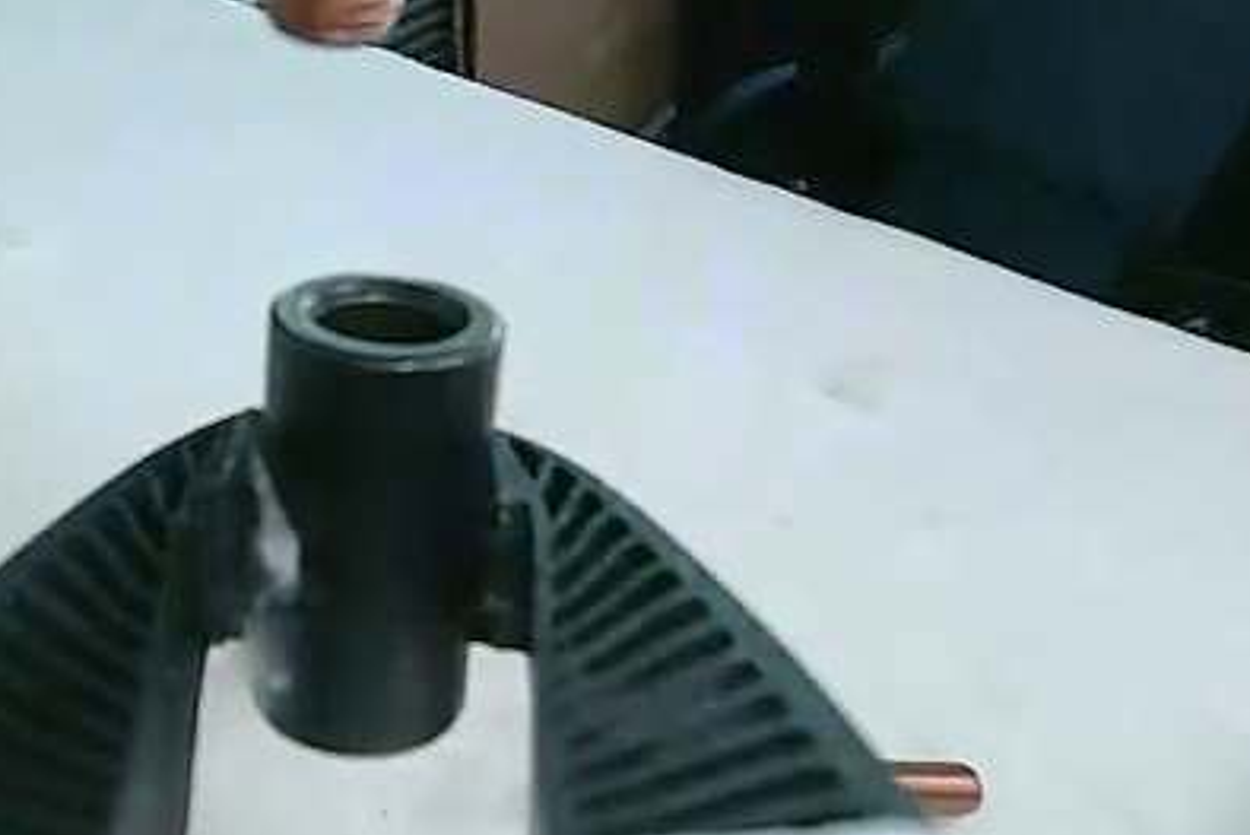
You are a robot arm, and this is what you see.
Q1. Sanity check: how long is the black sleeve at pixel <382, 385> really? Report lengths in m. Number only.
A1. 0.042

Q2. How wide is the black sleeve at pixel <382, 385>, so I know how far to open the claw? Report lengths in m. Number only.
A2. 0.020

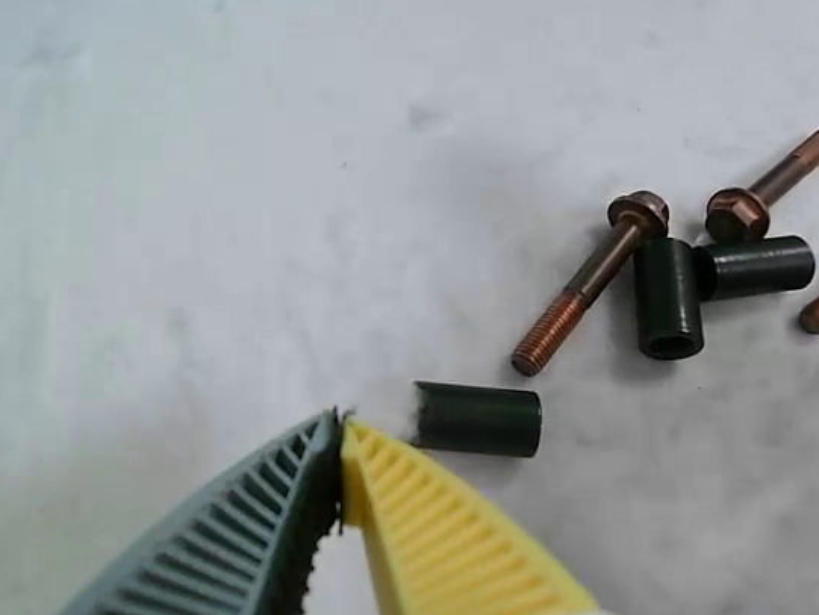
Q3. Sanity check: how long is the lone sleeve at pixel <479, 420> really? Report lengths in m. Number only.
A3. 0.033

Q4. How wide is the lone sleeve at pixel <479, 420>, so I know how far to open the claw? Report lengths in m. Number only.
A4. 0.017

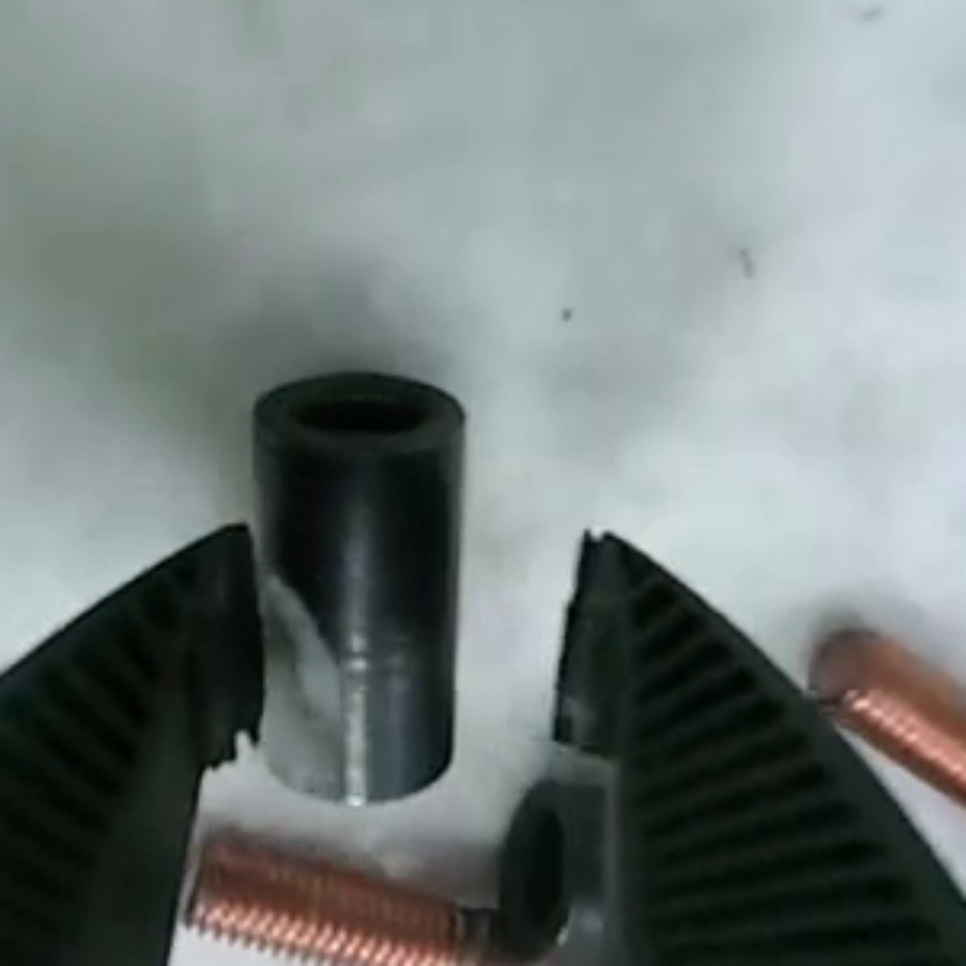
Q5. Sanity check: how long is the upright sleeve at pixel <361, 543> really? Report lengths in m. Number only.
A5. 0.040

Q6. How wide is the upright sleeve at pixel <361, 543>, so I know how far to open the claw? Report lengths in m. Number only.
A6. 0.018

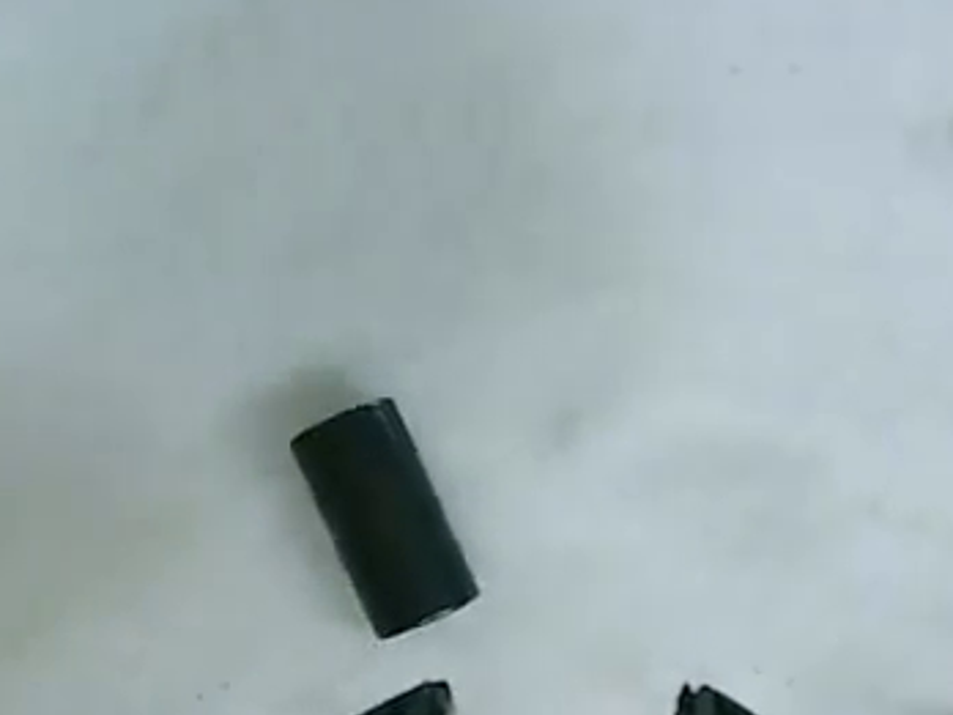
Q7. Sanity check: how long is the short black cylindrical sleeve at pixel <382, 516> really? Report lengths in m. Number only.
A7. 0.033

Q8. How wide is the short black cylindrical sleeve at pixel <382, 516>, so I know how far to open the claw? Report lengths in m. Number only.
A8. 0.017

